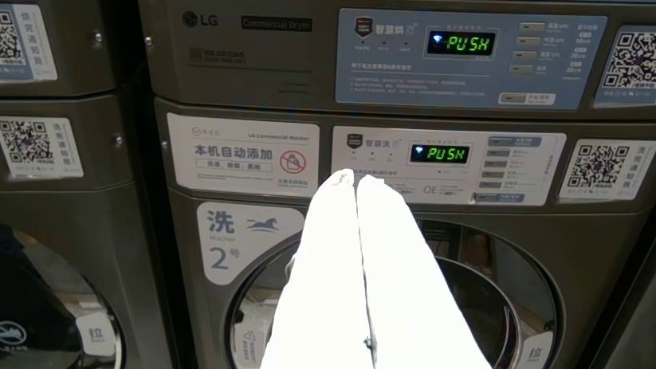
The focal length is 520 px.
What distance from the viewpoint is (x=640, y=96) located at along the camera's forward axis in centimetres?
62.2

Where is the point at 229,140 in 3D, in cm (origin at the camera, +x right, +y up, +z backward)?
(-12.3, 5.4, -65.1)

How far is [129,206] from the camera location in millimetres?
745

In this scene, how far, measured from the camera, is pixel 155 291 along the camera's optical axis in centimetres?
84.5

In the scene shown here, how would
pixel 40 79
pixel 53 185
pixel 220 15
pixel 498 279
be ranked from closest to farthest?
pixel 220 15, pixel 40 79, pixel 53 185, pixel 498 279

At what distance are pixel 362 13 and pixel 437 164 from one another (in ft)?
0.677

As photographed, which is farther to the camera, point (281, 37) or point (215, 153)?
point (215, 153)

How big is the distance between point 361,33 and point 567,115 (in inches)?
10.32

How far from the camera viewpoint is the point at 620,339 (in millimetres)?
856

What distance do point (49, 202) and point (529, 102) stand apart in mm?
638

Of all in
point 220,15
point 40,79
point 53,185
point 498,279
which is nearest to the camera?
point 220,15

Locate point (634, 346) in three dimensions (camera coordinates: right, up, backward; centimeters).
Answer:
(49.6, -26.3, -84.2)

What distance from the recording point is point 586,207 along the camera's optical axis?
0.705 metres

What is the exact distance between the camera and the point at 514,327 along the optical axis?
2.721 ft

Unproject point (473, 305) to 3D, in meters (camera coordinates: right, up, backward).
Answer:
(0.225, -0.188, -0.804)

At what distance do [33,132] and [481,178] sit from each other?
571 mm

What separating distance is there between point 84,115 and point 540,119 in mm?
556

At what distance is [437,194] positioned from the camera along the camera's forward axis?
2.235 feet

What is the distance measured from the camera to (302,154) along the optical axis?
2.147ft

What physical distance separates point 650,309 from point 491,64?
0.498 meters

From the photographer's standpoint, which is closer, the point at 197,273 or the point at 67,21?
the point at 67,21

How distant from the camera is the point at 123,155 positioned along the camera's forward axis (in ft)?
2.315
